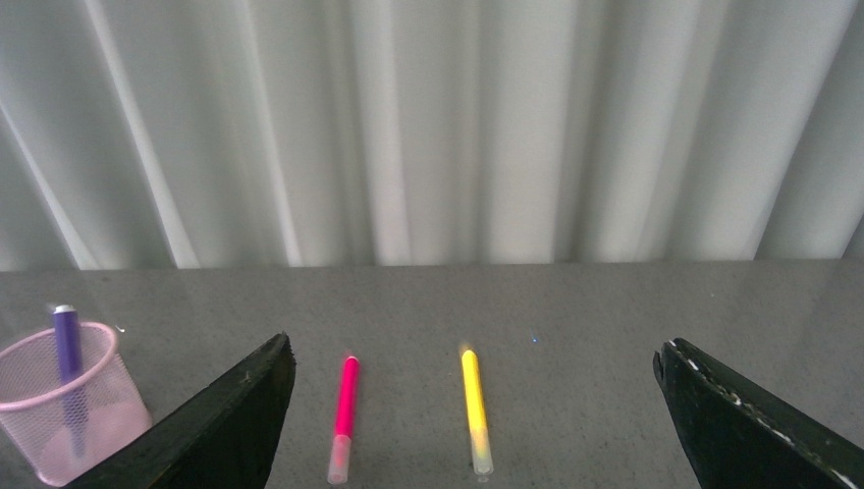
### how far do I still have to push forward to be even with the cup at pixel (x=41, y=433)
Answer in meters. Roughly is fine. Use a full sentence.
The cup at pixel (x=41, y=433) lies ahead of the gripper tips, along the gripper axis, by 0.22m.

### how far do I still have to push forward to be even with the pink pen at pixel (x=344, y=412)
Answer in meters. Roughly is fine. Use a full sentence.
The pink pen at pixel (x=344, y=412) lies ahead of the gripper tips, along the gripper axis, by 0.29m.

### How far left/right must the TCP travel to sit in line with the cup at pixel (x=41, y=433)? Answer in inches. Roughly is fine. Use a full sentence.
Measured sideways from the fingers, the position of the cup at pixel (x=41, y=433) is 9in to the left.

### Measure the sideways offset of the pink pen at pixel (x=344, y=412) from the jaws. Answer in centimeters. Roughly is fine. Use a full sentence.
The side offset from the fingertips to the pink pen at pixel (x=344, y=412) works out to 7cm to the left.

